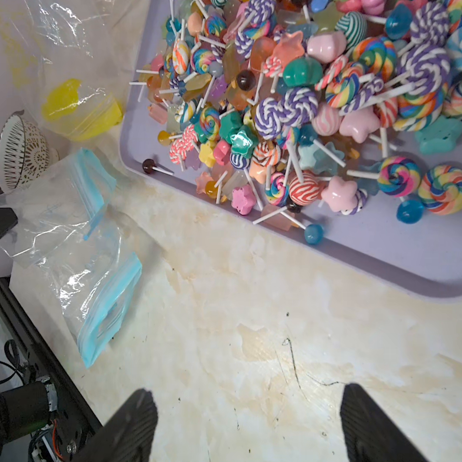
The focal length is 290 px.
Along the gripper's pointing direction, the lavender tray at (444, 257) lies ahead of the fingertips by 9.4 cm.
The distance from the fingertips to the ziploc bag at (58, 207) is 37.2 cm.
To grasp the lavender tray at (444, 257), the jaws have to slide right.
